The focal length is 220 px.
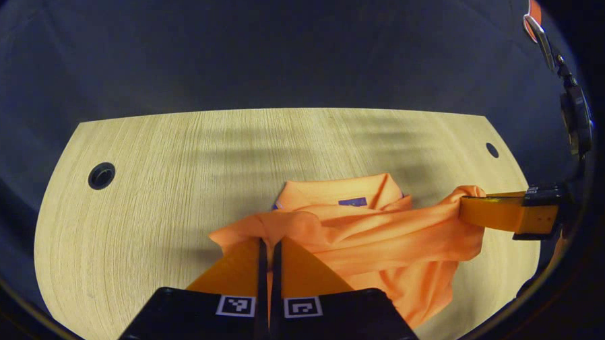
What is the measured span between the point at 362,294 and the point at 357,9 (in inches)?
17.53

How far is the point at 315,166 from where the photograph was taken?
395 millimetres

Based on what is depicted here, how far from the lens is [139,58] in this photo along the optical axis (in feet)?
0.905

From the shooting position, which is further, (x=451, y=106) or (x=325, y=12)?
(x=451, y=106)

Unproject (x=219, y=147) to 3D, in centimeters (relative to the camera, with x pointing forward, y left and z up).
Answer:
(39.8, 16.2, 5.0)

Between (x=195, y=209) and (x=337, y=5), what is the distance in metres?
0.463

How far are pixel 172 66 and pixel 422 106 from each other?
66.9cm

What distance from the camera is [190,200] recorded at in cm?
31.6

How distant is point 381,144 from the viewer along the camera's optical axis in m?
0.460

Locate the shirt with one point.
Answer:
(378, 239)

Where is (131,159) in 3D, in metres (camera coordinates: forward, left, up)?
(0.337, 0.346, 0.015)

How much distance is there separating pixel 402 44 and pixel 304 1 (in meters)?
0.239

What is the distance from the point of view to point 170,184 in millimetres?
327

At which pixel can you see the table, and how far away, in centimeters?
[142,205], 28.9 centimeters

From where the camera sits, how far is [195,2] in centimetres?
21.1

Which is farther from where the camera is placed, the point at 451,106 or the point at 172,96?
the point at 451,106

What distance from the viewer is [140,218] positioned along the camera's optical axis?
27.4cm

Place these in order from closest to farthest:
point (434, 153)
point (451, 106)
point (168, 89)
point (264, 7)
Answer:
1. point (264, 7)
2. point (168, 89)
3. point (434, 153)
4. point (451, 106)

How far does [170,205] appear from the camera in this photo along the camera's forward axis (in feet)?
0.990
